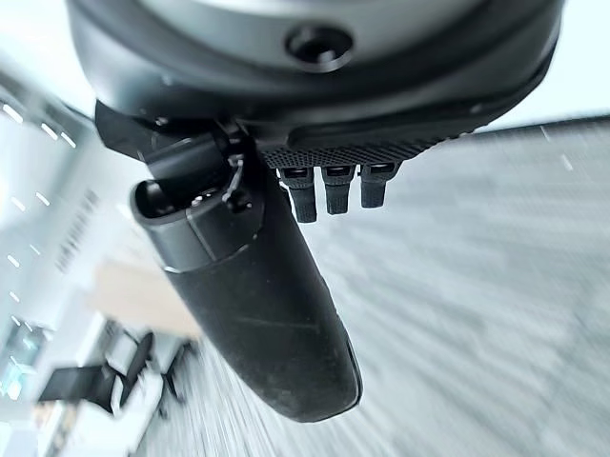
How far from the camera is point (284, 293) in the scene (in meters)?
0.067

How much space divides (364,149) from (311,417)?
0.086 meters

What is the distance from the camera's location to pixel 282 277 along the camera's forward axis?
65mm

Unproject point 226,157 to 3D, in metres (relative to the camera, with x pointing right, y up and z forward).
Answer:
(-0.015, 0.015, 0.054)

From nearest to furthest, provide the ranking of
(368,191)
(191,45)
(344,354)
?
(191,45), (344,354), (368,191)

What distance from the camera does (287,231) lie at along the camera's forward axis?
66 millimetres

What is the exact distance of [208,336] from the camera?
75 millimetres

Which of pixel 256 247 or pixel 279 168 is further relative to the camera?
pixel 279 168

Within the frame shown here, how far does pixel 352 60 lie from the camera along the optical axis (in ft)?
0.148

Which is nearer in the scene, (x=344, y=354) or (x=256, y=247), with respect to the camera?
(x=256, y=247)

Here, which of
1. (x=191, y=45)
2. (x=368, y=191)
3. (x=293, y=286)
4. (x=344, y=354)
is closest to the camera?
(x=191, y=45)

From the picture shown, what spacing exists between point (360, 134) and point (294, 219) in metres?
0.025

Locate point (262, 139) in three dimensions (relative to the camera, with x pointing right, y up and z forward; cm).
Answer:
(-0.8, 2.0, 5.8)

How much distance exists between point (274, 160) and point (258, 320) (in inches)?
1.57

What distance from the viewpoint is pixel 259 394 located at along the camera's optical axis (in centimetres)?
8.6

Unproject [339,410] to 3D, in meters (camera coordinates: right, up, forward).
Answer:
(0.012, -0.060, 0.100)

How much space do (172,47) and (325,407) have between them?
0.332 feet

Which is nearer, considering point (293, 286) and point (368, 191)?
point (293, 286)

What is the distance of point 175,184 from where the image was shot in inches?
2.24

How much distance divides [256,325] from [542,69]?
0.075 meters

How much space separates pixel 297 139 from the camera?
0.198 feet

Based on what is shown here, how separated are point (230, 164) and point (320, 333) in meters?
0.053

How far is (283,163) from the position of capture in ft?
0.267
